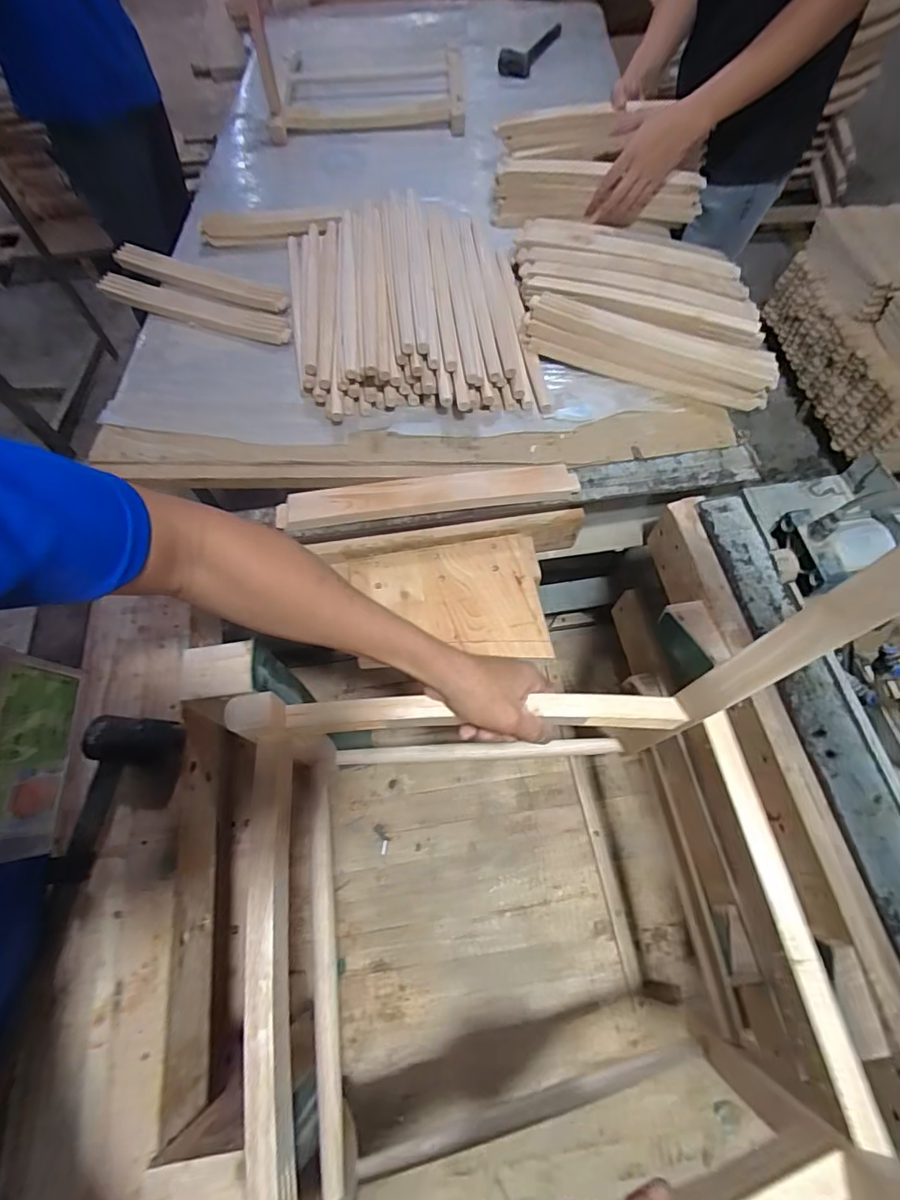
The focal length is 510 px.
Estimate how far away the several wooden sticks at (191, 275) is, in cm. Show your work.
Opposite edges: (114, 255), (288, 305)
True size parallel to the image plane ~ 33.4 cm
Size in the image = sqrt((288 - 114)**2 + (305 - 255)**2) = 181 px
Depth = focal length * true size / size in the image = 510 * 33.4 / 181 = 94.1 cm
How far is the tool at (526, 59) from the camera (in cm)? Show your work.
Opposite edges: (497, 64), (561, 34)
True size parallel to the image plane ~ 18.0 cm
Size in the image = sqrt((561 - 497)**2 + (64 - 34)**2) = 71 px
Depth = focal length * true size / size in the image = 510 * 18.0 / 71 = 129.3 cm
